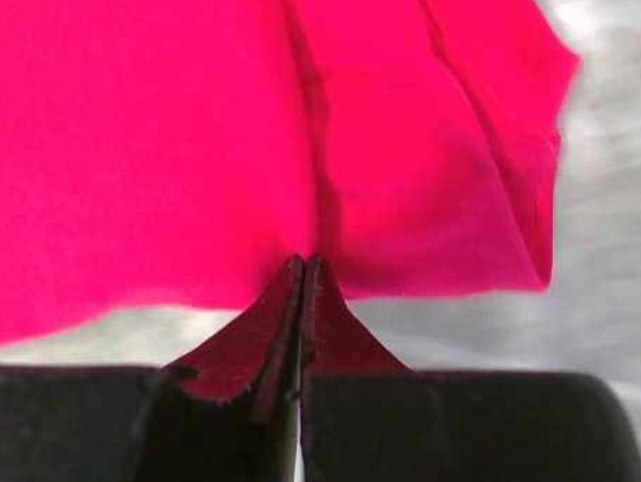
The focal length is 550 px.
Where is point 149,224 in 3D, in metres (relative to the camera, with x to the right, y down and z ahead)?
(-0.052, -0.005, 0.168)

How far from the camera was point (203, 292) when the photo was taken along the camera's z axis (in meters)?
0.173

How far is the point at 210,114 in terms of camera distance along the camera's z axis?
150 mm

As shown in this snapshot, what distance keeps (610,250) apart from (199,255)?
0.383 ft

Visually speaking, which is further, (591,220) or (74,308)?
(74,308)

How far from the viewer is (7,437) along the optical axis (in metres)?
0.033

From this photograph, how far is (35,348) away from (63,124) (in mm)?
97

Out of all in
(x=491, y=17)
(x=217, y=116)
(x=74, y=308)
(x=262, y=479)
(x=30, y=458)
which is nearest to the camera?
(x=30, y=458)

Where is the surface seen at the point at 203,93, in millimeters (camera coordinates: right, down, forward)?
(-32, -40, 147)

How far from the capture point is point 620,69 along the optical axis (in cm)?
12.4

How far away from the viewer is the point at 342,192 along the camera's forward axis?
0.152m

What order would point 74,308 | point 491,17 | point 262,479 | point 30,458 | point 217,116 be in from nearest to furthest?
1. point 30,458
2. point 262,479
3. point 491,17
4. point 217,116
5. point 74,308

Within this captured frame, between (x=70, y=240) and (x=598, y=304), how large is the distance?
16.1 centimetres

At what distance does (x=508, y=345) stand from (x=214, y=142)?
0.348 ft

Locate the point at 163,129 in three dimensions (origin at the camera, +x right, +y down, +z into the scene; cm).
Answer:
(-4.5, -3.2, 15.5)

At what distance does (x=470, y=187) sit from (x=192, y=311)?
10.1cm

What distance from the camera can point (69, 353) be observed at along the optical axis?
0.210 meters

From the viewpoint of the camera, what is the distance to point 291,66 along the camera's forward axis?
0.140m

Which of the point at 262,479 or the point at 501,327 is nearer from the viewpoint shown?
the point at 262,479

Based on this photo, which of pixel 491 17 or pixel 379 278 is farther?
pixel 379 278

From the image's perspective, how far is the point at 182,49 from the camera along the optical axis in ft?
0.472

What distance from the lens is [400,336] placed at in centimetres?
17.5
